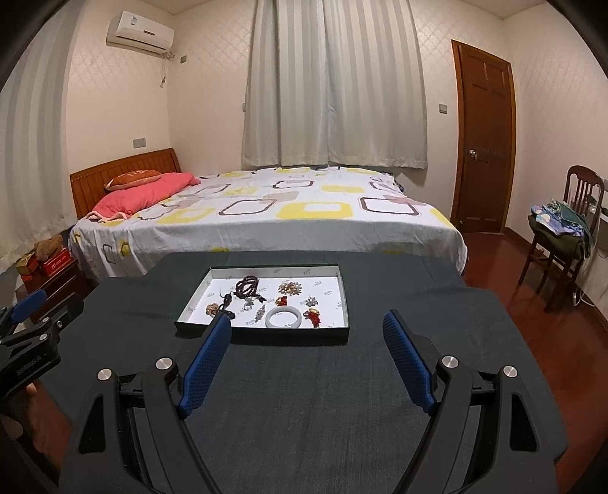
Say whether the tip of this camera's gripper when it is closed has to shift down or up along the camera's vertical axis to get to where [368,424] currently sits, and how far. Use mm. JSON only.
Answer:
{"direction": "down", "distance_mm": 184}

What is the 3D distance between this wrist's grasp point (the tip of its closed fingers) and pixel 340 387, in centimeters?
23.1

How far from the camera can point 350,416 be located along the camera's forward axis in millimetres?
250

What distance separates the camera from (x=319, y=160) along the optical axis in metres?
1.85

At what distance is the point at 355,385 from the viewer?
0.29 meters

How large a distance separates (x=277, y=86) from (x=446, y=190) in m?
1.83

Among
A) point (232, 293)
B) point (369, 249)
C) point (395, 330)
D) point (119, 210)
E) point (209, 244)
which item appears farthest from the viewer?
point (119, 210)

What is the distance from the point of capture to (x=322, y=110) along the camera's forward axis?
5.434ft

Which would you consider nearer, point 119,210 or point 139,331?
point 139,331

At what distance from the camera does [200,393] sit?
0.229 ft

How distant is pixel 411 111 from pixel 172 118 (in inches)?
91.83

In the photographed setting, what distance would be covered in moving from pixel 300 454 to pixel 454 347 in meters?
0.30

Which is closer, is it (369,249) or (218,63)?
(369,249)

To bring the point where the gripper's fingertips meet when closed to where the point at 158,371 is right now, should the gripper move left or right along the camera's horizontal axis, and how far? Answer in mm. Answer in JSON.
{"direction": "left", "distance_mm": 55}

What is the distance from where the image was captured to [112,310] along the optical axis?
435mm

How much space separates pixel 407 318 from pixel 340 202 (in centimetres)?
58.0

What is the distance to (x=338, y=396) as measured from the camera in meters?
0.28

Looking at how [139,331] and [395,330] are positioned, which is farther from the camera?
[139,331]

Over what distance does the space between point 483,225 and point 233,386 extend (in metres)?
2.67

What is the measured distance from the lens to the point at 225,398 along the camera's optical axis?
10.90 inches

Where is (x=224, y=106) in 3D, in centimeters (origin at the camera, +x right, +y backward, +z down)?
(-79.0, -178.5, -140.3)

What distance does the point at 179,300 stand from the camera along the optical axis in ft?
1.58

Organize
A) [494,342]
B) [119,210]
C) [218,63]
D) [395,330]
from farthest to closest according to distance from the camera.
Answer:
[218,63] → [119,210] → [494,342] → [395,330]

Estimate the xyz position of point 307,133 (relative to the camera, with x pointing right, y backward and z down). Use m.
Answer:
(0.003, -1.785, -1.026)

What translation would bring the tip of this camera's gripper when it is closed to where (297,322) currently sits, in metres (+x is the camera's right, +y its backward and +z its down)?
(-0.019, -0.285, 0.087)

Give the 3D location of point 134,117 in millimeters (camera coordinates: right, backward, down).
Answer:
(-1553, -1376, -1235)

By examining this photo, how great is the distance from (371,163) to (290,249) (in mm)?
1443
